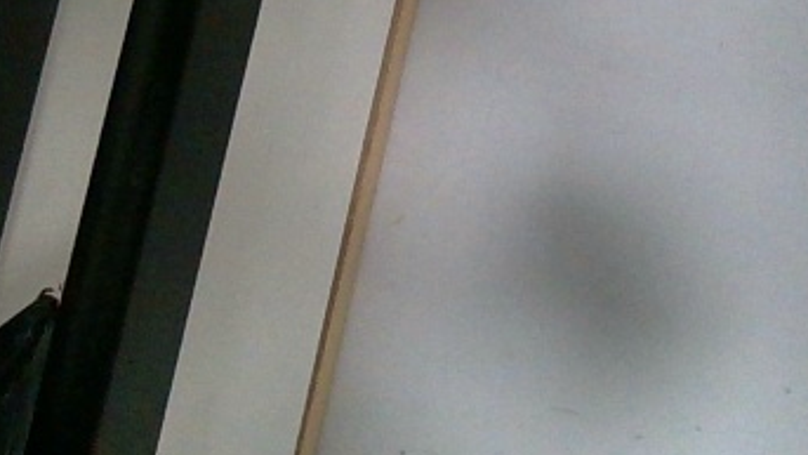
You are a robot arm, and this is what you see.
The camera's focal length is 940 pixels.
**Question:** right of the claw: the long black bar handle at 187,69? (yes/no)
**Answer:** no

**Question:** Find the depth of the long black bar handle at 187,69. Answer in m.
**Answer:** 0.084 meters

